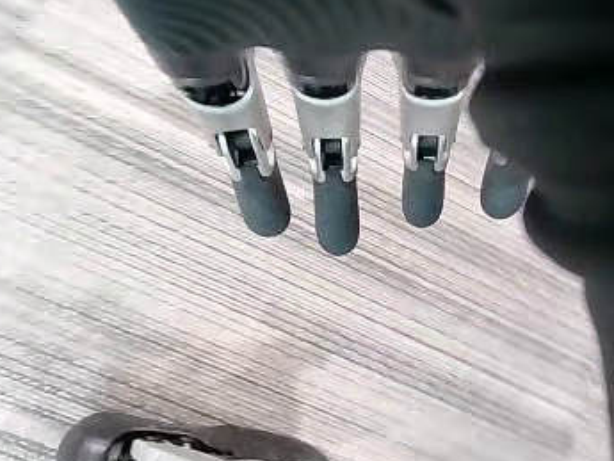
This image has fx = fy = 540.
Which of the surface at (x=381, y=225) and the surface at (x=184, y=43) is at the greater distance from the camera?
I'd go with the surface at (x=381, y=225).
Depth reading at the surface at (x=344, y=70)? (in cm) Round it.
I'd estimate 10cm.
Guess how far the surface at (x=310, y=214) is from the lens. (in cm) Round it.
48cm.
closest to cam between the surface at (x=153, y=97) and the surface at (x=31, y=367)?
Should be the surface at (x=31, y=367).
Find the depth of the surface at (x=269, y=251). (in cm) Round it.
The surface at (x=269, y=251) sits about 47cm away.
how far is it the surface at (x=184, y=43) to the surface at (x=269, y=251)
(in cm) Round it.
Looks like 38cm.
